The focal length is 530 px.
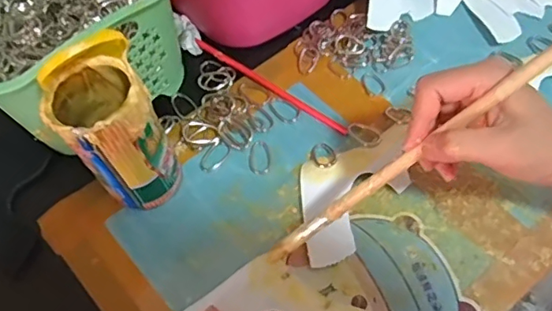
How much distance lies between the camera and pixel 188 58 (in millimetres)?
548

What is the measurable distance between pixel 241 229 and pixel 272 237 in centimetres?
2.8

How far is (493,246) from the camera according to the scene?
0.414 meters

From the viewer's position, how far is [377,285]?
404 mm

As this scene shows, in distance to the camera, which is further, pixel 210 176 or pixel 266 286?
pixel 210 176

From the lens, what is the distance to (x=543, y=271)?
40.0 centimetres

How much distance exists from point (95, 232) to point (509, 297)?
34.3 centimetres

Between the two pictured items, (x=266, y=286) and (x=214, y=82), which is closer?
(x=266, y=286)

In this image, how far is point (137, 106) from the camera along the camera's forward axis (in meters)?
0.376

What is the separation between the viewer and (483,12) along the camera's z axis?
21.20 inches

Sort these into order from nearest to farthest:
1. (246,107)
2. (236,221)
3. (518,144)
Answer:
(518,144)
(236,221)
(246,107)

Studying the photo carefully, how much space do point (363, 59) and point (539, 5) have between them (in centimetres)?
19.4

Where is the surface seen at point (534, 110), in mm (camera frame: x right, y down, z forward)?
(160, -28, 321)

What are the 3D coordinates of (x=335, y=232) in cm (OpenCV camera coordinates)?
(4.9, 6.4, 43.2)

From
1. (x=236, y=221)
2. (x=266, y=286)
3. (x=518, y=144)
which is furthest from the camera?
(x=236, y=221)

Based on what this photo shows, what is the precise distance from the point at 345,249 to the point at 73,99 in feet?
0.785

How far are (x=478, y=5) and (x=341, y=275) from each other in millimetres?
319

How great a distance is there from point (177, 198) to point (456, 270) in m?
0.244

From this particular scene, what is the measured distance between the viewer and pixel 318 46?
1.765 feet

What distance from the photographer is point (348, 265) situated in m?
0.415

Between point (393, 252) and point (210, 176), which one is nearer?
point (393, 252)

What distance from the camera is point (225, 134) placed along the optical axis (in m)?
0.493

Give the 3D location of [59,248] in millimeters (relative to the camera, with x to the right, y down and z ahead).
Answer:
(-181, 79, 454)
